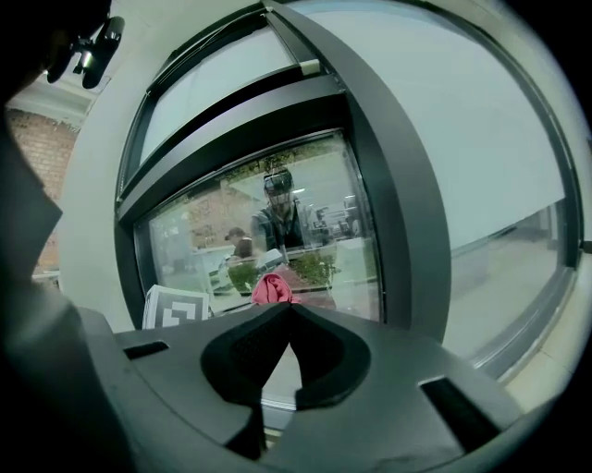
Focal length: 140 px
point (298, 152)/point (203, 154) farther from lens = Point (298, 152)
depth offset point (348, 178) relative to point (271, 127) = 6.5 cm
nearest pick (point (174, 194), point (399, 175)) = Point (399, 175)
